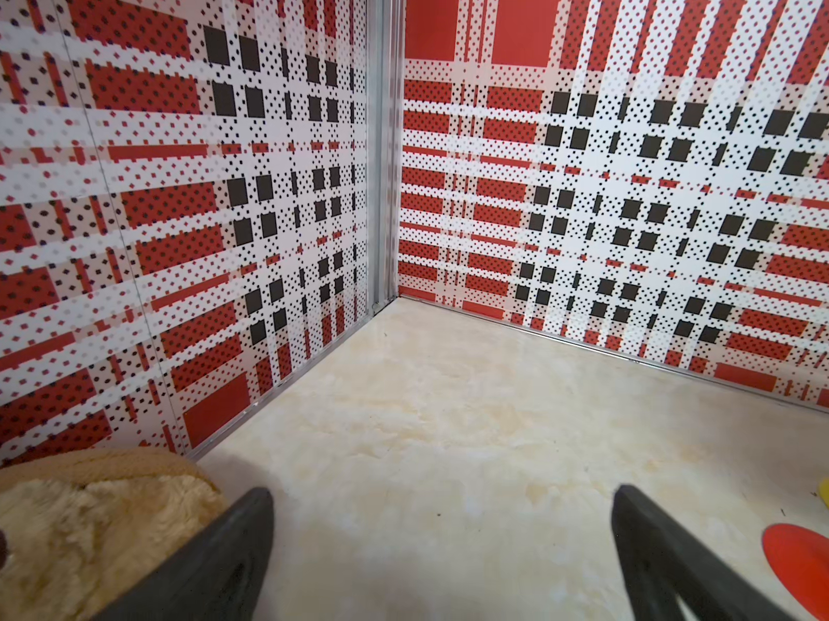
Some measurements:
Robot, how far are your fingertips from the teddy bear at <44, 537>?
141 millimeters
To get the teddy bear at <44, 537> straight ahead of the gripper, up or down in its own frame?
down
